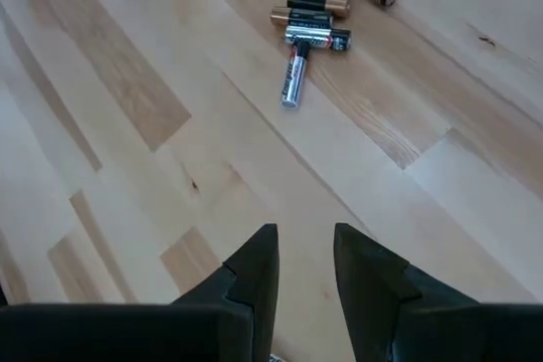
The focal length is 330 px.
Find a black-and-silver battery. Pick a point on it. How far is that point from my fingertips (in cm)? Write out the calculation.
Where the fingertips would meet: at (304, 240), depth ~ 10.9 cm
Black-and-silver battery: at (296, 68), depth ~ 24.0 cm
Forward = object depth - fingertip depth = 24.0 - 10.9 = 13.1 cm
Right of the fingertips ~ 0.6 cm
Down from the fingertips ~ -10.4 cm
Straight-line distance = sqrt(forward**2 + right**2 + down**2) = sqrt(13.1**2 + 0.6**2 + (-10.4)**2) = 16.7 cm
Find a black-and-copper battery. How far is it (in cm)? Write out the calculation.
Location: (287, 16)
Edge pixels: (270, 15), (332, 19)
Size in pixels = sqrt((332 - 270)**2 + (19 - 15)**2) = 62 px
True size ~ 4.9 cm
Distance from the camera = focal length * true size / size in pixels = 330 * 4.9 / 62 = 26.1 cm
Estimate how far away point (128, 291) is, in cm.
25.4
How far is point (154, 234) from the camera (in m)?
0.258
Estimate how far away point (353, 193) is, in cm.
22.3
